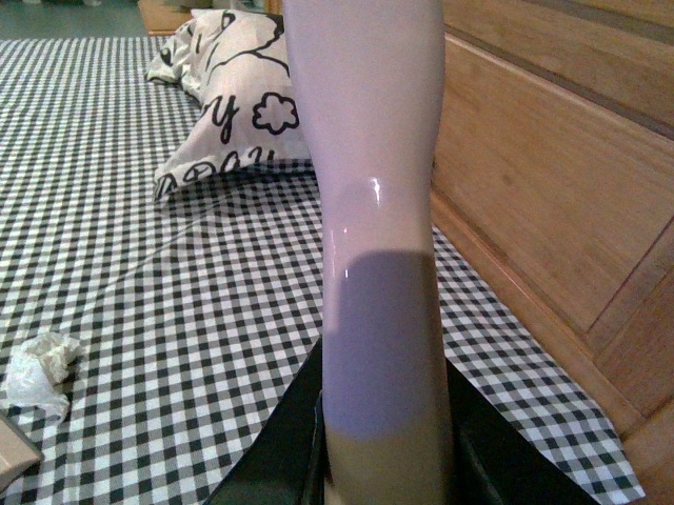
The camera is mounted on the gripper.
Operator: Any idea how far the brush located at <374, 210> is from the trash located at <41, 375> in cm?
Robot: 40.2
Operator: Roughly how far is the spot at <552, 83> from the spot at <278, 367> in the actual scene in cm?
Robot: 39.1
Operator: Tell me if the trash located at <41, 375> is beyond 50 centimeters from the camera. Reply YES or NO.
Robot: NO
Operator: what depth is the brush located at <374, 210> at
Measure in cm.
Robot: 8.0
Operator: Which object has the greater depth, the spot at <374, 361> or the spot at <456, 267>?
Robot: spot at <456, 267>
Operator: camera to the spot at <278, 367> distance pls
Measure in cm.
Robot: 41.5
Operator: Depth of the spot at <552, 83> from the viewer in cm?
Robot: 41.2
Operator: distance from camera to the spot at <139, 294> in cm?
Robot: 47.1
